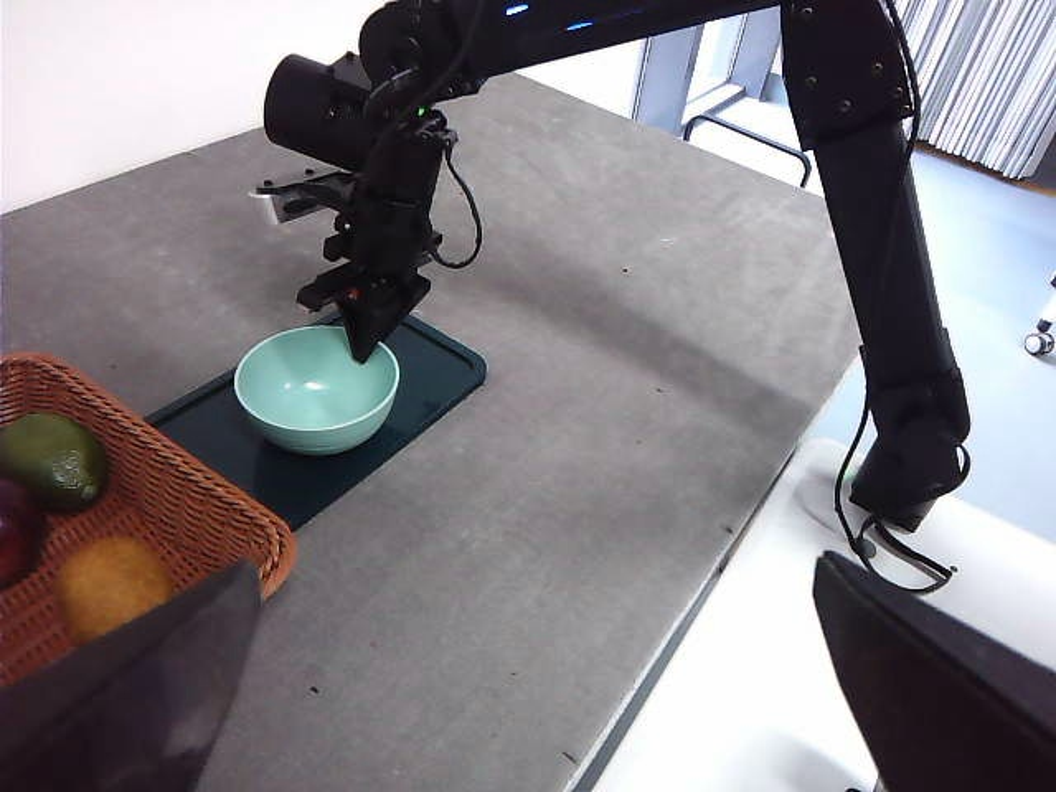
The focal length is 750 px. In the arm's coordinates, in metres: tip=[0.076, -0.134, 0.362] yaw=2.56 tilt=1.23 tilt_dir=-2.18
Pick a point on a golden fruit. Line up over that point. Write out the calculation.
Golden fruit: at (108, 584)
Where the gripper would land: below the image
Gap right in the image ≈ -0.229 m
Gap up in the image ≈ 0.185 m
Image right, in the arm's axes = (cos(yaw), sin(yaw)) = (cos(2.56), sin(2.56)) = (-0.836, 0.549)
Image up, in the arm's axes = (-sin(yaw), cos(yaw)) = (-0.549, -0.836)
Move = gap right × image right + gap up × image up = -0.229 × (-0.836, 0.549) + 0.185 × (-0.549, -0.836) = (0.090, -0.280) m
Target = tip + move = (0.076, -0.134) + (0.090, -0.280) = (0.166, -0.414) m
Distance to move = √(0.090² + (-0.280)²) = 0.294 m
Lined up to begin with (within 0.02 m)? 0.294 ≥ 0.02, so no
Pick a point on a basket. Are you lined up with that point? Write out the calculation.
Basket: at (167, 479)
Where the gripper would land: below the image
Gap right in the image ≈ -0.228 m
Gap up in the image ≈ 0.271 m
Image right, in the arm's axes = (cos(yaw), sin(yaw)) = (cos(2.56), sin(2.56)) = (-0.836, 0.549)
Image up, in the arm's axes = (-sin(yaw), cos(yaw)) = (-0.549, -0.836)
Move = gap right × image right + gap up × image up = -0.228 × (-0.836, 0.549) + 0.271 × (-0.549, -0.836) = (0.042, -0.352) m
Target = tip + move = (0.076, -0.134) + (0.042, -0.352) = (0.118, -0.486) m
Distance to move = √(0.042² + (-0.352)²) = 0.354 m
Lined up (within 0.02 m)? 0.354 ≥ 0.02, so no
